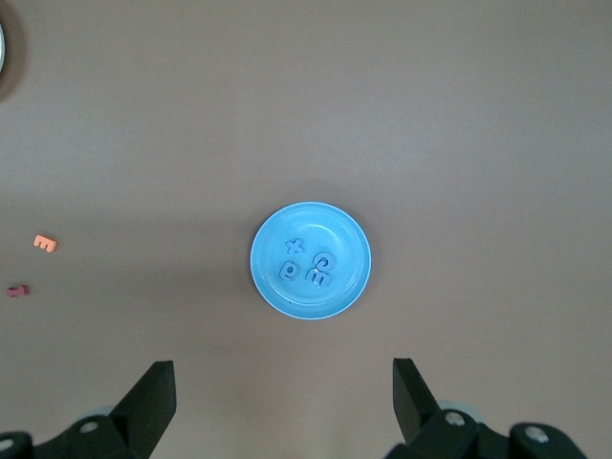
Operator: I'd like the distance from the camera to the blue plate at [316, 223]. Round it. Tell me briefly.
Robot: In this image, the depth of the blue plate at [316, 223] is roughly 62 centimetres.
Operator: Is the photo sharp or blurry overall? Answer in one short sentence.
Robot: The photo is fairly sharp overall.
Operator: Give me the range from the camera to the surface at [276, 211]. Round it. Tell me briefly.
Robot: In camera coordinates, the surface at [276, 211] has a depth of 62 centimetres.
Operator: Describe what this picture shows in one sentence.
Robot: A round blue plate with small blue letter-shaped pieces on it sits on a plain grey-beige surface, with an orange piece and a dark pink piece off to the left and black gripper fingers at the bottom.
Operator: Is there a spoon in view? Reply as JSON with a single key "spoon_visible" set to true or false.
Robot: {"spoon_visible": false}
